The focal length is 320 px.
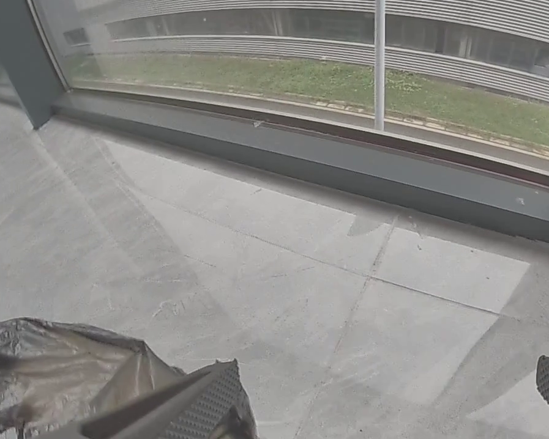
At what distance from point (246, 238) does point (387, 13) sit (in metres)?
0.357

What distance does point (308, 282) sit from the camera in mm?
396

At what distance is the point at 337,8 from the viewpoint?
0.370 meters

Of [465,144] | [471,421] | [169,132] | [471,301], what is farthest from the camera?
[169,132]

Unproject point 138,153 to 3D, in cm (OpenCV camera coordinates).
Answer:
(-29.9, -13.6, 69.5)

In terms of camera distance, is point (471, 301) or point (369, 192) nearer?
point (471, 301)

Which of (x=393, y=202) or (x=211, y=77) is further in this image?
(x=211, y=77)

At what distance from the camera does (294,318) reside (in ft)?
1.214

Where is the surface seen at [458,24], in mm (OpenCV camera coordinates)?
(201, -234, 291)

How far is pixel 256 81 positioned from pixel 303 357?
0.444m

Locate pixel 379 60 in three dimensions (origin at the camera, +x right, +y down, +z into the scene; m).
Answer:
(0.132, -0.218, 0.388)

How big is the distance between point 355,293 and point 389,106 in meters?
0.272

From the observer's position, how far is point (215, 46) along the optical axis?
0.536 m

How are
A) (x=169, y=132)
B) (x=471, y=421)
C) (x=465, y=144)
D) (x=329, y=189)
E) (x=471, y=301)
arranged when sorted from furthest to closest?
(x=169, y=132)
(x=329, y=189)
(x=465, y=144)
(x=471, y=301)
(x=471, y=421)

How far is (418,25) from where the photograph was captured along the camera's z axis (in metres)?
0.322

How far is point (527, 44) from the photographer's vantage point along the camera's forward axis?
25.2 cm

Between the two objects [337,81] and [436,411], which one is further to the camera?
[337,81]

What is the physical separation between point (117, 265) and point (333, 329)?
347 millimetres

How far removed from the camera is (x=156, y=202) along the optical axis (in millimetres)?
572

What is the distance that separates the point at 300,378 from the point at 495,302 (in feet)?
0.787

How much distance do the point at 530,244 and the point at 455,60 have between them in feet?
0.885

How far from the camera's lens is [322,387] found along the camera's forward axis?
0.311m

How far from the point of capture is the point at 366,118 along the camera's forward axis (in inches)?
18.37
